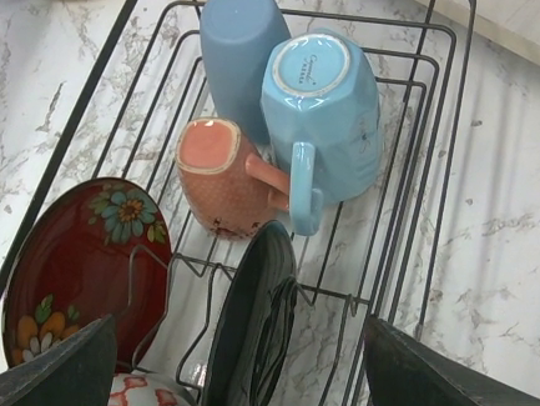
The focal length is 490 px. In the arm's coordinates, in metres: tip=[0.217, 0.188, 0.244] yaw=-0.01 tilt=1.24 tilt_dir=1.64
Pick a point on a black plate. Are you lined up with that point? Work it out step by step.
Black plate: pixel (253, 327)
Spot straight below the gripper: (312, 399)
Offset right in the image ≈ -0.017 m
Offset up in the image ≈ 0.026 m
Image right, in the arm's axes = (cos(yaw), sin(yaw)) = (cos(-0.01), sin(-0.01)) = (1.000, -0.010)
Image up, in the arm's axes = (-sin(yaw), cos(yaw)) = (0.010, 1.000)
Move = offset right × image right + offset up × image up = -0.017 × (1.000, -0.010) + 0.026 × (0.010, 1.000) = (-0.017, 0.026) m
Goal = tip + move = (0.217, 0.188) + (-0.017, 0.026) = (0.200, 0.214) m
Length of the move = √((-0.017)² + 0.026²) = 0.031 m
Lined up (within 0.02 m)? 0.031 ≥ 0.02, so no
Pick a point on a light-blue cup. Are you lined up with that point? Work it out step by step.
Light-blue cup: pixel (319, 99)
Spot straight below the gripper: (312, 399)
Offset right in the image ≈ 0.025 m
Offset up in the image ≈ 0.157 m
Image right, in the arm's axes = (cos(yaw), sin(yaw)) = (cos(-0.01), sin(-0.01)) = (1.000, -0.010)
Image up, in the arm's axes = (-sin(yaw), cos(yaw)) = (0.010, 1.000)
Move = offset right × image right + offset up × image up = 0.025 × (1.000, -0.010) + 0.157 × (0.010, 1.000) = (0.027, 0.157) m
Goal = tip + move = (0.217, 0.188) + (0.027, 0.157) = (0.244, 0.345) m
Length of the move = √(0.027² + 0.157²) = 0.159 m
Lined up (within 0.02 m)? 0.159 ≥ 0.02, so no
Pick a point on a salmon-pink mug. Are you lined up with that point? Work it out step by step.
Salmon-pink mug: pixel (235, 190)
Spot straight below the gripper: (312, 399)
Offset right in the image ≈ -0.036 m
Offset up in the image ≈ 0.129 m
Image right, in the arm's axes = (cos(yaw), sin(yaw)) = (cos(-0.01), sin(-0.01)) = (1.000, -0.010)
Image up, in the arm's axes = (-sin(yaw), cos(yaw)) = (0.010, 1.000)
Move = offset right × image right + offset up × image up = -0.036 × (1.000, -0.010) + 0.129 × (0.010, 1.000) = (-0.035, 0.129) m
Goal = tip + move = (0.217, 0.188) + (-0.035, 0.129) = (0.182, 0.317) m
Length of the move = √((-0.035)² + 0.129²) = 0.134 m
Lined up (within 0.02 m)? 0.134 ≥ 0.02, so no
